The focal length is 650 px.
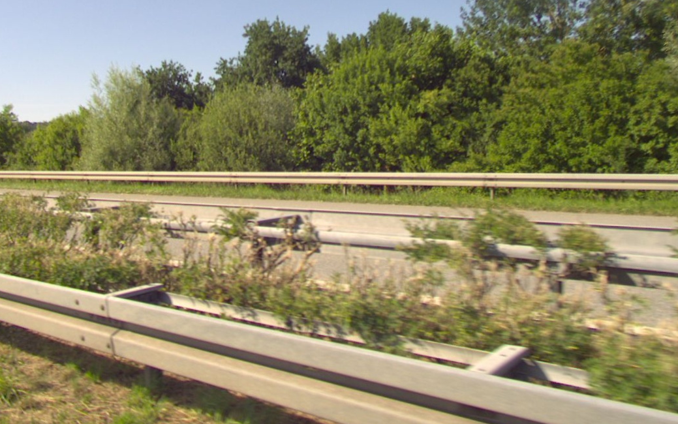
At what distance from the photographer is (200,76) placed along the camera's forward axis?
64149 millimetres

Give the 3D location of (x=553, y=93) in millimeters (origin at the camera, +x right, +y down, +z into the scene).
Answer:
(5635, -3130, 18398)

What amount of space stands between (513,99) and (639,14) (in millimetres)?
12967

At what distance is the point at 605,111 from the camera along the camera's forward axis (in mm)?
17307

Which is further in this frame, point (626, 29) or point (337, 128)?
point (626, 29)

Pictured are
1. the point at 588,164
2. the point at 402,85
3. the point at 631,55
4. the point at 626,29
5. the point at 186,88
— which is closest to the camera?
the point at 588,164

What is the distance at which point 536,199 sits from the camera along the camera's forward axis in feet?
50.1

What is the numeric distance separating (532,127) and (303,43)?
924 inches

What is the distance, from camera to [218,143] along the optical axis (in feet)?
78.4

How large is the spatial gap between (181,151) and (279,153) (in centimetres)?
496

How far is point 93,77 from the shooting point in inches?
1056

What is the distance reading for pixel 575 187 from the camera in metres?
14.9

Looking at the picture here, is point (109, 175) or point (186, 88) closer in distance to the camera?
point (109, 175)

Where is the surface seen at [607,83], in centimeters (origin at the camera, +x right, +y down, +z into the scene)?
(662, -319, 1744)

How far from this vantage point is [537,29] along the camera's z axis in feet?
106

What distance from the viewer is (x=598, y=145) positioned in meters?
17.2

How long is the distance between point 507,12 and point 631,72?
14703 mm

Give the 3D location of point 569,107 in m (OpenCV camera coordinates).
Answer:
(5.76, -2.62, 17.62)

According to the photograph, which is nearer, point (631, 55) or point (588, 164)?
point (588, 164)

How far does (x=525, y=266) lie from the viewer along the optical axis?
3.94m

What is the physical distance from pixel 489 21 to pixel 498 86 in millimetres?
15092

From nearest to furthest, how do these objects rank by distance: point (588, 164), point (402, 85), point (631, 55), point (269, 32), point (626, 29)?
1. point (588, 164)
2. point (631, 55)
3. point (402, 85)
4. point (626, 29)
5. point (269, 32)

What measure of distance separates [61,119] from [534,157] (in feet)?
84.6
